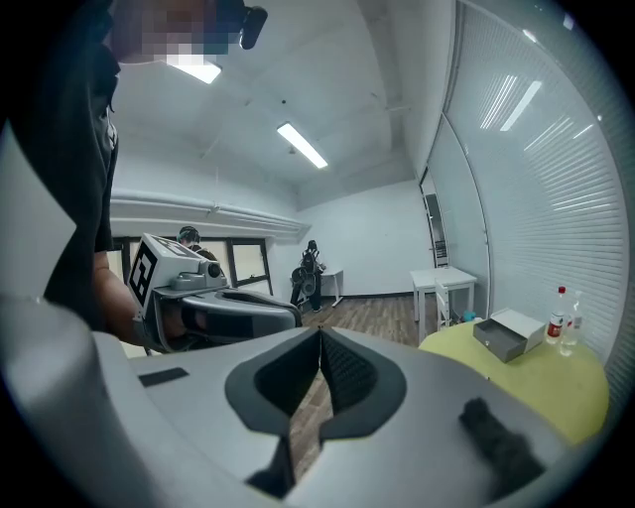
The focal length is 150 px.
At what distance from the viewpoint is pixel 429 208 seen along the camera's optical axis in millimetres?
2633

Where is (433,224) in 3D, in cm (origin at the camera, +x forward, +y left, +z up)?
(262.6, -230.8, 58.8)

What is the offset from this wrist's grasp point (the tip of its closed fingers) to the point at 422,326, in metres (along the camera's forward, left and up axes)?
(1.174, -1.055, -0.710)

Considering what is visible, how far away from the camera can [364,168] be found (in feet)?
10.64

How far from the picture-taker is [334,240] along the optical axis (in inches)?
145.11

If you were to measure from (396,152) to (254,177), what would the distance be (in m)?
3.27

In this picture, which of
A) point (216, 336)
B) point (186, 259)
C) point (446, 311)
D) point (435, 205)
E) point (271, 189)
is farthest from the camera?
point (271, 189)

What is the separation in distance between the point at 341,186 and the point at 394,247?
1952 millimetres

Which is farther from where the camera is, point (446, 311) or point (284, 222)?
point (284, 222)

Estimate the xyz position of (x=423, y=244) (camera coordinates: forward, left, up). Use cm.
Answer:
(280.2, -216.5, 18.5)

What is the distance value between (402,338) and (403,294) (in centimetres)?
161.2

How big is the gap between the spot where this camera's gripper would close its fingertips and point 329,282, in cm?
361.8

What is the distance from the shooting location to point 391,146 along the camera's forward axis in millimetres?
2790

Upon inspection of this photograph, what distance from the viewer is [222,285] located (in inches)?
6.80

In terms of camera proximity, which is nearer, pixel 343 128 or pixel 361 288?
pixel 343 128

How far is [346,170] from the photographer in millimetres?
3438

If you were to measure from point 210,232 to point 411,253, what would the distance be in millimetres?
3800

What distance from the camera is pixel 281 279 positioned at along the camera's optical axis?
3437mm

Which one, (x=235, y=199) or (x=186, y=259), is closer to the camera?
(x=186, y=259)

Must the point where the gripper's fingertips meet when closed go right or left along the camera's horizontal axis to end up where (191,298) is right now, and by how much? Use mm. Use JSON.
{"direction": "left", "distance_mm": 116}

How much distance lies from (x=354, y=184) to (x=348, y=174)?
0.32 meters

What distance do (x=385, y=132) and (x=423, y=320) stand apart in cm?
329.4

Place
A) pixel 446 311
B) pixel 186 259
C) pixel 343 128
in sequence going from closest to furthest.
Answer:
pixel 186 259, pixel 446 311, pixel 343 128

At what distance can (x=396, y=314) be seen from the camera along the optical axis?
235.2cm

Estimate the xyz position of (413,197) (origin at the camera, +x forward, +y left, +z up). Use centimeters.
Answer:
(282.7, -199.9, 120.0)

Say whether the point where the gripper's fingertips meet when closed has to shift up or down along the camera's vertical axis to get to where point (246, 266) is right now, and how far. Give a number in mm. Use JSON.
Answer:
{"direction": "down", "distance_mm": 223}

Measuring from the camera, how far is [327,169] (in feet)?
11.69
